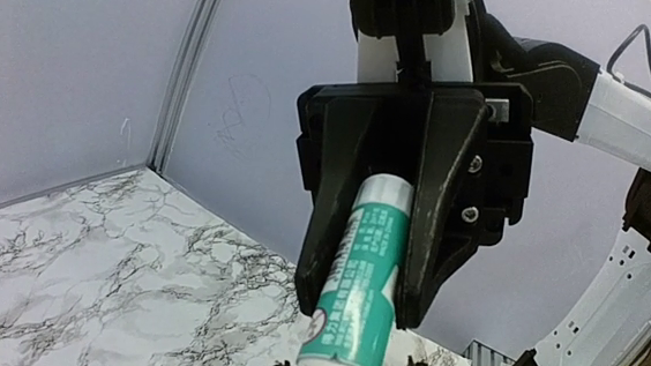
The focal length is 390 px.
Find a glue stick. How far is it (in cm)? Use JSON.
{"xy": [343, 352], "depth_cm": 7.6}
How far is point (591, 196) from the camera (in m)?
0.544
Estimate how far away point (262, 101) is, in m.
0.681
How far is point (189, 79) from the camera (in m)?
0.714
